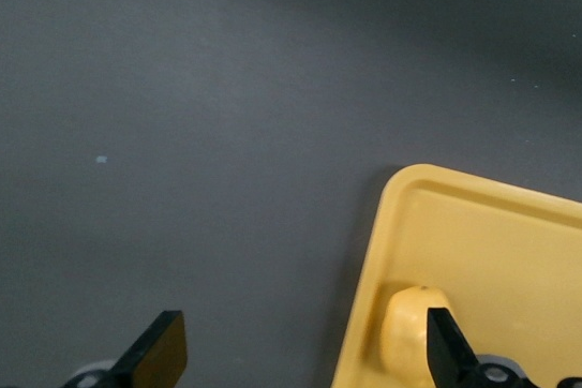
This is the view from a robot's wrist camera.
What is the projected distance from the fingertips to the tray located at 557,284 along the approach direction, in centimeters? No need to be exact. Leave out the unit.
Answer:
23
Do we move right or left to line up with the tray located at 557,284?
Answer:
right
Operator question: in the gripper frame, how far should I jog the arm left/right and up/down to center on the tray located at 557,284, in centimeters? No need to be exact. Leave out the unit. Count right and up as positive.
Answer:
23, -6
